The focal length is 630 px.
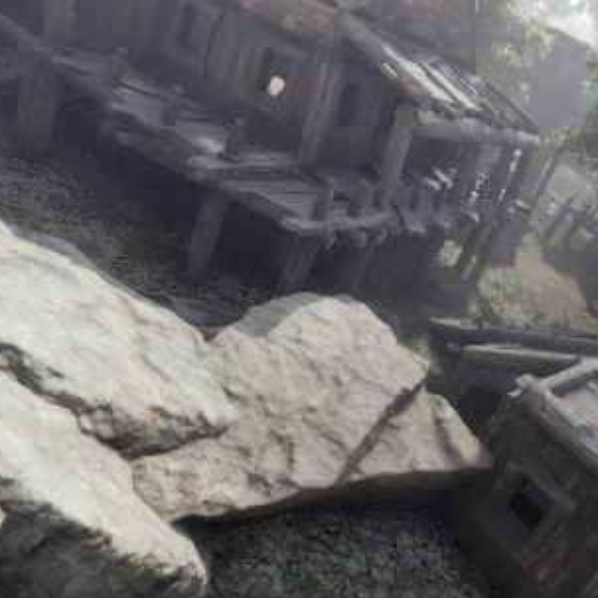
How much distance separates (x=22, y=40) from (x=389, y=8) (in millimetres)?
7597

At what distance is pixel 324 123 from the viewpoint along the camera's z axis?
1385 cm

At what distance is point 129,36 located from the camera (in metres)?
16.3

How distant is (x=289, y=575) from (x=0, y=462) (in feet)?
14.3

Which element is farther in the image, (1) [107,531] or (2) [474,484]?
(2) [474,484]

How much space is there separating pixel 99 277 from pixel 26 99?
705 centimetres

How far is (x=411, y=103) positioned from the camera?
1284cm

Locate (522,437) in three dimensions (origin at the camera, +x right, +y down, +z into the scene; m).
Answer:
(3.43, 2.12, 9.11)

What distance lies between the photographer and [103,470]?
6.30 metres

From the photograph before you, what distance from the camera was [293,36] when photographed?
13922mm

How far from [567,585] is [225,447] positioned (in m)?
5.36

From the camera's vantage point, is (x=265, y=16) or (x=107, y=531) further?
(x=265, y=16)

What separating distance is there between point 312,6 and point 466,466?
9.86 metres

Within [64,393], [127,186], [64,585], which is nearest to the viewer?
[64,585]

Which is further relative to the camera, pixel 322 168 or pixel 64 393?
pixel 322 168

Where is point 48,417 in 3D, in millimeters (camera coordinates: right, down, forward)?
(-2190, 1104, 6254)

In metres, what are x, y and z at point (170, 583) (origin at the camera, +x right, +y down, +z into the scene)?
(-1.12, 2.59, 5.91)

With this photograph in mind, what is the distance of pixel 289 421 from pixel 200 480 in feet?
4.87

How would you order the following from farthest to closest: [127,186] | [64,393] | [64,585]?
[127,186]
[64,393]
[64,585]

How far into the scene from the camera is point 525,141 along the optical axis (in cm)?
2037

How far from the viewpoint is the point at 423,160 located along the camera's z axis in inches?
792

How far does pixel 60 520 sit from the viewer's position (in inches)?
204

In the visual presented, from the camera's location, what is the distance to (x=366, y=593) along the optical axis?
27.1ft
